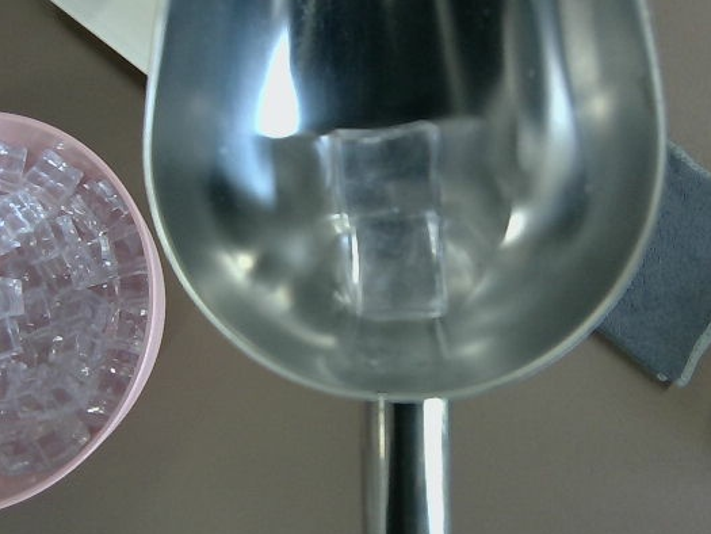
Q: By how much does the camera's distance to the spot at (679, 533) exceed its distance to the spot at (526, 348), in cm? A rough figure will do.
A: Roughly 25 centimetres.
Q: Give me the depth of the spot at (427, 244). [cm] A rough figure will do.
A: Roughly 13 centimetres.
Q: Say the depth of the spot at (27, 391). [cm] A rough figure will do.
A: Roughly 34 centimetres.
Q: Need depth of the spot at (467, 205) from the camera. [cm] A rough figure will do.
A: Roughly 13 centimetres.
